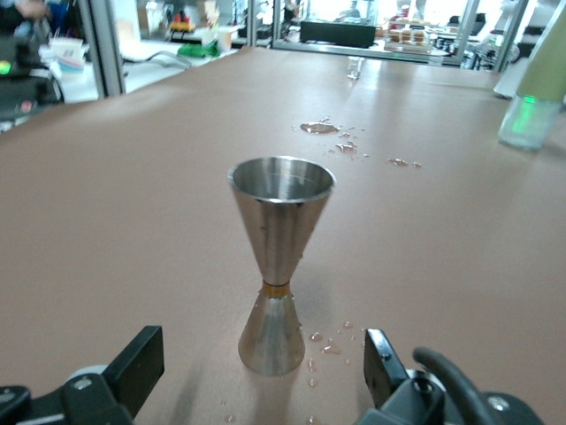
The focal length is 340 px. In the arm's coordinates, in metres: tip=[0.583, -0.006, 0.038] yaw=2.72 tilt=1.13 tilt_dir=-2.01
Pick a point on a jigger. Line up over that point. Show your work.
Jigger: pixel (279, 257)
Where the gripper would land: (264, 398)
Error right in the picture ≈ 0.007 m
Error up in the picture ≈ 0.017 m
Picture right, in the arm's axes = (cos(yaw), sin(yaw)) = (cos(2.72), sin(2.72)) = (-0.912, 0.409)
Picture up, in the arm's axes = (-sin(yaw), cos(yaw)) = (-0.409, -0.912)
Move = error right × picture right + error up × picture up = 0.007 × (-0.912, 0.409) + 0.017 × (-0.409, -0.912) = (-0.013, -0.013) m
Target = tip + move = (0.583, -0.006) + (-0.013, -0.013) = (0.570, -0.019) m
Length of the move = √((-0.013)² + (-0.013)²) = 0.018 m
Lined up before the move (within 0.02 m)? 0.018 < 0.02, so yes
